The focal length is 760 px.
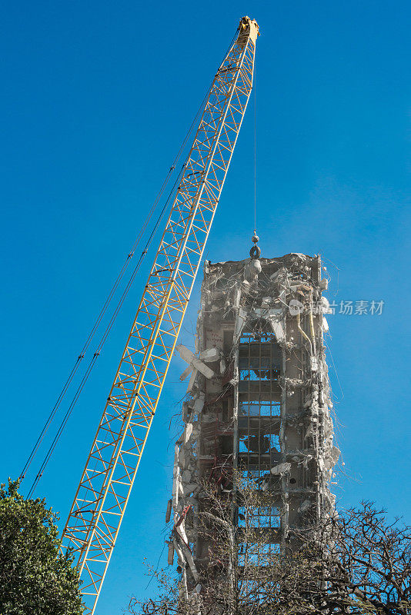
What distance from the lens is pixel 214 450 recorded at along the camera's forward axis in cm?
5603

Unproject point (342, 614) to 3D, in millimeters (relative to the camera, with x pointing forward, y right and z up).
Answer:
(23250, 4170, -9385)

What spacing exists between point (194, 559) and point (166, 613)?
2064 centimetres

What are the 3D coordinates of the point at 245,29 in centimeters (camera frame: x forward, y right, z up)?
(6216, 330, 2270)

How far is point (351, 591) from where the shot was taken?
24141mm

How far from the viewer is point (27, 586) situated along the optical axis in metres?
30.6

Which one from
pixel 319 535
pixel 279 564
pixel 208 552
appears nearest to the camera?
pixel 279 564

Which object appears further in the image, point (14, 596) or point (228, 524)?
point (228, 524)

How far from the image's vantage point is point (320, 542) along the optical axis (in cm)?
3294

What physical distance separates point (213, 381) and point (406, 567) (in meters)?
34.5

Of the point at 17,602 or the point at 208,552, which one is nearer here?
the point at 17,602

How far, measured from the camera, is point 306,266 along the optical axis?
60.6m

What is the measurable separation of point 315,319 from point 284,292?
3.37 meters

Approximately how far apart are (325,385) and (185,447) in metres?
11.6

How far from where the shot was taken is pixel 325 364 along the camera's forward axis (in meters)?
57.6

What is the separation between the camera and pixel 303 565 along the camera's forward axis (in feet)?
95.0

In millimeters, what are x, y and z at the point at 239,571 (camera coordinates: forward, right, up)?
(31297, 1407, -10862)

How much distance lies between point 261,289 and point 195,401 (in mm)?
10272

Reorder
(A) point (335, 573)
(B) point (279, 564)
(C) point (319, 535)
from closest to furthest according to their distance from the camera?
(A) point (335, 573) → (B) point (279, 564) → (C) point (319, 535)

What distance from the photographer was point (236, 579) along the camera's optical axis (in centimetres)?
3011

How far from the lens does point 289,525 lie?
50.3 meters

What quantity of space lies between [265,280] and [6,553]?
34.2m

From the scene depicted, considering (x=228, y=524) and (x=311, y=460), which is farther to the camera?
(x=311, y=460)
